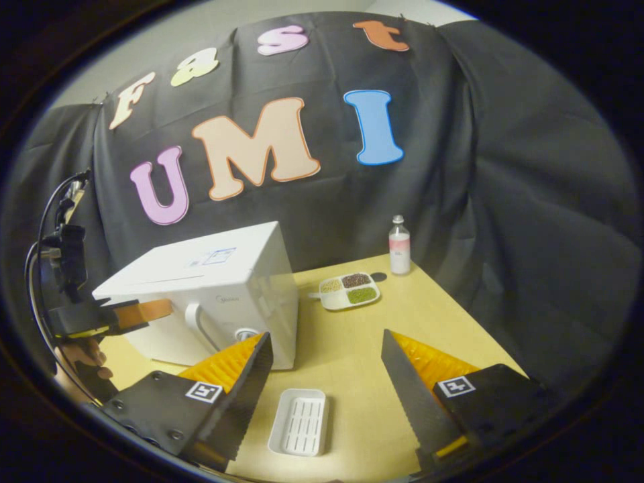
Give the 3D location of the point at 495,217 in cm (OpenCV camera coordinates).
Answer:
(64.3, -10.9, 60.0)

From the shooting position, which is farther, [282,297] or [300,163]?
[300,163]

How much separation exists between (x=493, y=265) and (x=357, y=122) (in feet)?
2.60

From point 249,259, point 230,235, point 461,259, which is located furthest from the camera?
point 461,259

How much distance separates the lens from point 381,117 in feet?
1.82

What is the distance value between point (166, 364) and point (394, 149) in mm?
972

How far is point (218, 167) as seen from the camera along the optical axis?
0.58 meters

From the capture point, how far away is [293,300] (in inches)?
19.76

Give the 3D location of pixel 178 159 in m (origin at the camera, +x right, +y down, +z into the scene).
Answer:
(-0.486, -0.317, 0.556)

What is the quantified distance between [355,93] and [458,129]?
40.0 cm

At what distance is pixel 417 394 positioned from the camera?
6.6 centimetres

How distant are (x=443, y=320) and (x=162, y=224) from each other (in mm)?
940

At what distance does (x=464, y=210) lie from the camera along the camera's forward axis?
0.71m

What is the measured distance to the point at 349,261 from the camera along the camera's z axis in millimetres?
751

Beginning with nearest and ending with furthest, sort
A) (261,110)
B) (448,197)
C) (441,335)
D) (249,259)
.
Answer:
(249,259)
(441,335)
(261,110)
(448,197)

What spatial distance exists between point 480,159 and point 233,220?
0.92m

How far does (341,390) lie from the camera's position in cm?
28.3

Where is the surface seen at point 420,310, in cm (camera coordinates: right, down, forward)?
(23.0, 18.1, 44.2)

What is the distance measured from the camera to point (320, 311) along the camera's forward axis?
51.8 centimetres

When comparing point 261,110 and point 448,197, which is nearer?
point 261,110

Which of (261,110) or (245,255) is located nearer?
(245,255)

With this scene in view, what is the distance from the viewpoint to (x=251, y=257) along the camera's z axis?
316 mm

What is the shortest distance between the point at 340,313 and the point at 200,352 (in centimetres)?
33.7
